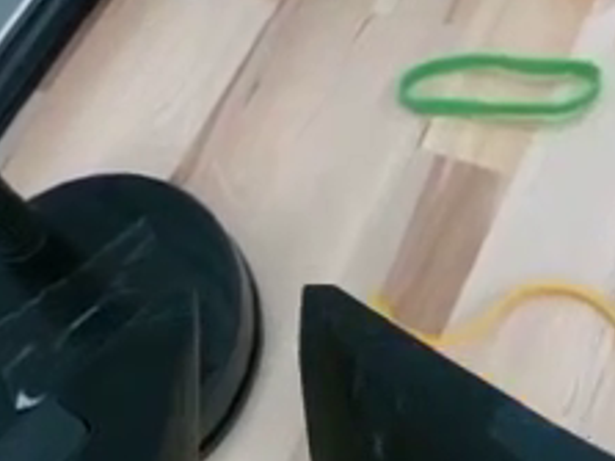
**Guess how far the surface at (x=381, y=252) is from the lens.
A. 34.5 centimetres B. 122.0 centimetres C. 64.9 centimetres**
A

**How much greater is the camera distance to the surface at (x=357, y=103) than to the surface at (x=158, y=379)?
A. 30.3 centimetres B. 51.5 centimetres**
A

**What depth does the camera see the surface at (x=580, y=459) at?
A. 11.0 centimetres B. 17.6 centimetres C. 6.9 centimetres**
C

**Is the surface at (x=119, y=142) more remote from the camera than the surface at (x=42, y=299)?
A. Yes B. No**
A

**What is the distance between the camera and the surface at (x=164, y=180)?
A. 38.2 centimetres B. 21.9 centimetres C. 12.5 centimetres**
A

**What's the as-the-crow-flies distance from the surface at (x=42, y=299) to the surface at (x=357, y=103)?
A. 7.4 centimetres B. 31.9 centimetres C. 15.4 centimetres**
C

